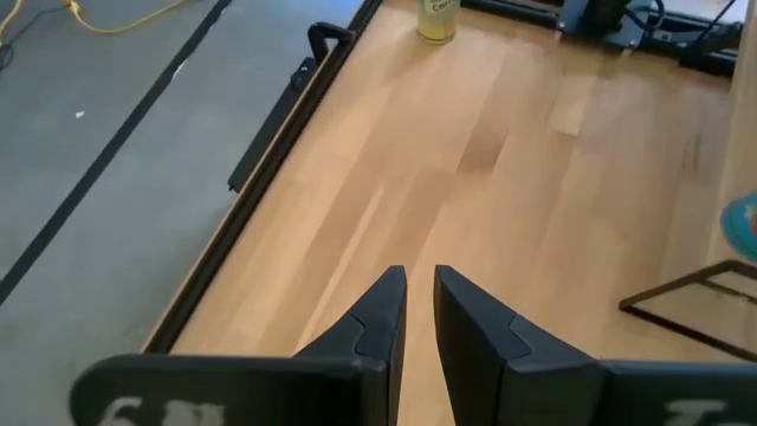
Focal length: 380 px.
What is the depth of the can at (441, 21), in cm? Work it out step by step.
Real size: about 6.0 cm
Edges: (418, 21), (455, 21)
Size in pixels = 455 - 418 = 37 px
Distance = focal length * real size / size in pixels = 380 * 6.0 / 37 = 61.6 cm
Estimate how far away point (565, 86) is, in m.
0.588
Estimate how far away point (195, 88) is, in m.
1.726
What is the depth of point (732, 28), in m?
0.531
